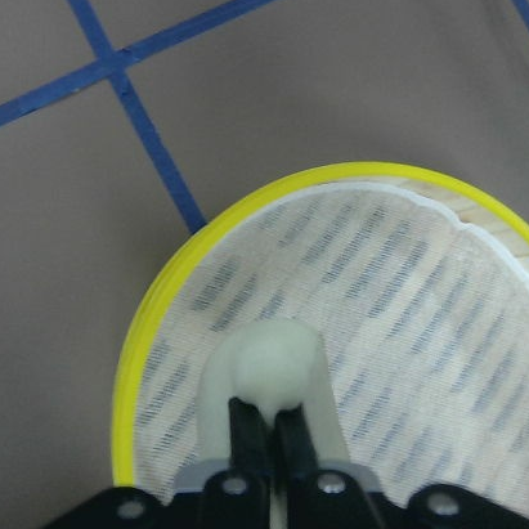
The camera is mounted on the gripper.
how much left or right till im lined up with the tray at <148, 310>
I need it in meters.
0.040 m to the left
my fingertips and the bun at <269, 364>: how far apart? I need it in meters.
approximately 0.025 m
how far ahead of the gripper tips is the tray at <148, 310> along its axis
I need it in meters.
approximately 0.073 m
